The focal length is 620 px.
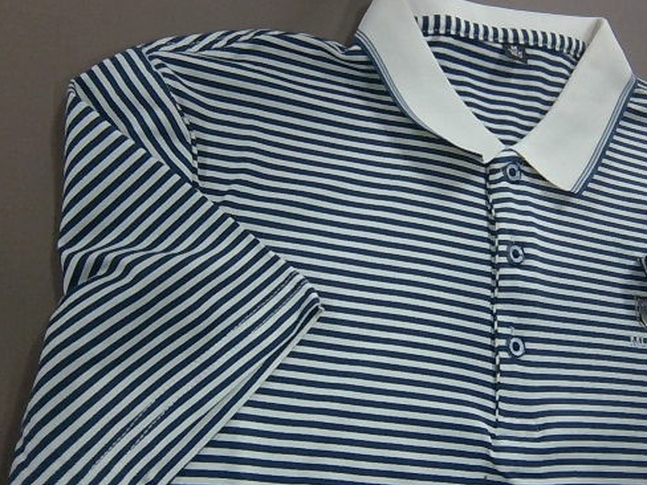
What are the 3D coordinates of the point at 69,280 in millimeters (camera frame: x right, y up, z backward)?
(-111, -17, -273)

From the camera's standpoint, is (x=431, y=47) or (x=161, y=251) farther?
(x=431, y=47)

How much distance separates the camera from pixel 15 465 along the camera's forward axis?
24.5 centimetres

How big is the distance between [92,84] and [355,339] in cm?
17.5

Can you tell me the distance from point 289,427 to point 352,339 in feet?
0.168

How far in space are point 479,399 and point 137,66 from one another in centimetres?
23.6

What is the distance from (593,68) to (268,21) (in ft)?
0.674

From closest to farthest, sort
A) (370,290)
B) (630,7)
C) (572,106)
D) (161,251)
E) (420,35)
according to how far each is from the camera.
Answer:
(161,251) → (370,290) → (420,35) → (572,106) → (630,7)

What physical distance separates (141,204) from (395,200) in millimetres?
130

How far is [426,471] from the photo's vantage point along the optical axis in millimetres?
290

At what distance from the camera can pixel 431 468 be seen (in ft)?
0.954

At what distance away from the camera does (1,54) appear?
29.6 centimetres

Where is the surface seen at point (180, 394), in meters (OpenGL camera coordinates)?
(-0.062, -0.067, -0.270)

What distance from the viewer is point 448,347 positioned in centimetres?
31.2

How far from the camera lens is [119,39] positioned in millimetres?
315

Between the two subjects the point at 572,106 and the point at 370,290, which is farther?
the point at 572,106

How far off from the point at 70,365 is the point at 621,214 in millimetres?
316

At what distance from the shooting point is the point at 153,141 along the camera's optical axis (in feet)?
0.979

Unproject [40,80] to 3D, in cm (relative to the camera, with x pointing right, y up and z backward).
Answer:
(-13.3, 7.6, -29.8)

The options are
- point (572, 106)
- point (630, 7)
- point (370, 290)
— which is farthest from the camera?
point (630, 7)

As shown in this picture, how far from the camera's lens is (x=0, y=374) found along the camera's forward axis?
0.259 metres

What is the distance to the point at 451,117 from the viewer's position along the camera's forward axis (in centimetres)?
34.7

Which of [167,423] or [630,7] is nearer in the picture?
[167,423]
